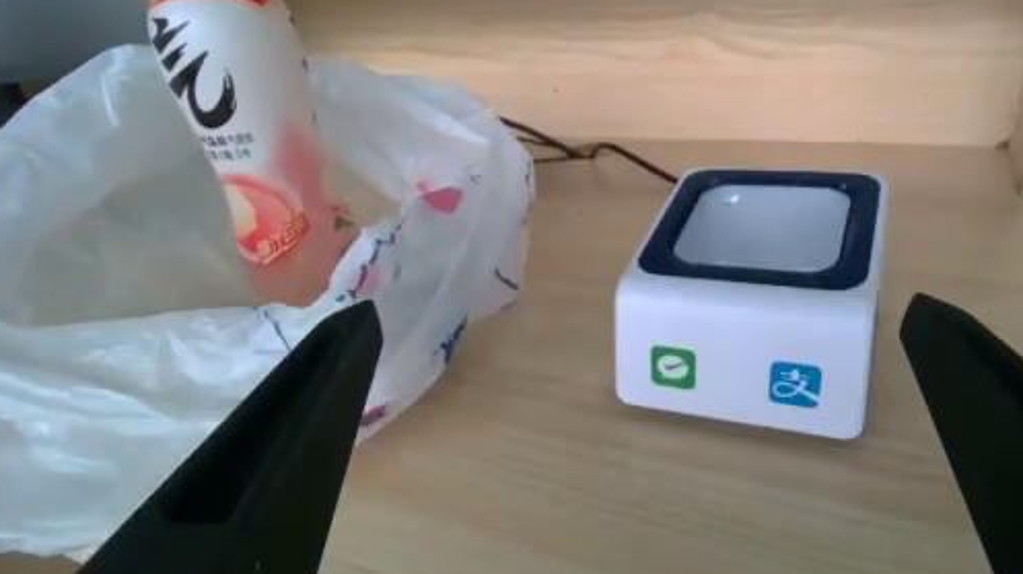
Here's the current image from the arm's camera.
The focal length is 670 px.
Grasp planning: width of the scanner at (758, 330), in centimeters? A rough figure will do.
9 cm

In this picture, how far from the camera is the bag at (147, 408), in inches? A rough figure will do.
9 in

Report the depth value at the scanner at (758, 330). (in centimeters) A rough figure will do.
24 cm

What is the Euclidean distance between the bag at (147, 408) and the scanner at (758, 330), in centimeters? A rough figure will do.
22 cm

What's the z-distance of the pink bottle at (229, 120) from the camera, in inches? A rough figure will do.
13 in

